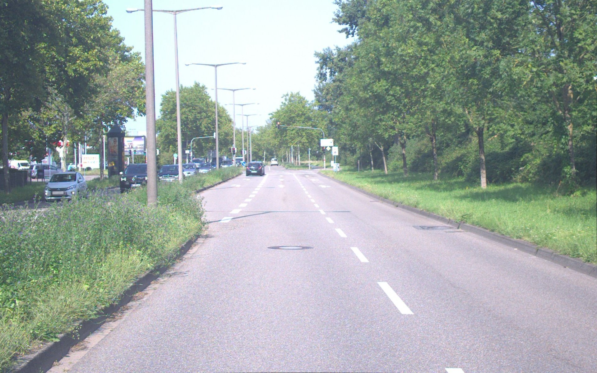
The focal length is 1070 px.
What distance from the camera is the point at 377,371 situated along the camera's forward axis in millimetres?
7939

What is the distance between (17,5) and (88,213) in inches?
1140

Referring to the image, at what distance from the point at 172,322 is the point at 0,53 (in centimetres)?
3326

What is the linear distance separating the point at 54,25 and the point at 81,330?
3629 centimetres

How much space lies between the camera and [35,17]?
1706 inches

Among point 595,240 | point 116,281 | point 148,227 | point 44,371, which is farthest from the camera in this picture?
point 595,240

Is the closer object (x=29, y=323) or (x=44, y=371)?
(x=44, y=371)

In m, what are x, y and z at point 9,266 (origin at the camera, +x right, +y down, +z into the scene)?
(-2.69, 0.78, 9.99)

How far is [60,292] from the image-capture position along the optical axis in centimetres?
974

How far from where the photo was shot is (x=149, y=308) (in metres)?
11.4

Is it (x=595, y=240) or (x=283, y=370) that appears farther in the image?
(x=595, y=240)

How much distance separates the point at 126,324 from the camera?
1031 cm

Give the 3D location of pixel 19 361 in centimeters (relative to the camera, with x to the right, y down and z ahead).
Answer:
(-183, 117, 703)

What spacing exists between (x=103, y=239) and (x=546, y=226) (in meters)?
10.7

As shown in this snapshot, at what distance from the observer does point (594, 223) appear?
835 inches

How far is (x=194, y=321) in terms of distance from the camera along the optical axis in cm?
1043

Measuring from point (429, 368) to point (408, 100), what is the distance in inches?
2051

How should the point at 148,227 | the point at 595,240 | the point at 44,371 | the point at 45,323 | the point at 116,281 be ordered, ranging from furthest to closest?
the point at 595,240
the point at 148,227
the point at 116,281
the point at 45,323
the point at 44,371

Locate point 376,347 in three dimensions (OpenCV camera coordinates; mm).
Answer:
(673, 1381, 8985)

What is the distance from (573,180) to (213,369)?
33.6m

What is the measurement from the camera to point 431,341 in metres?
9.37

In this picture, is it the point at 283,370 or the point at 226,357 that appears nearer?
the point at 283,370

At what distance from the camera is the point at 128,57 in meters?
70.6
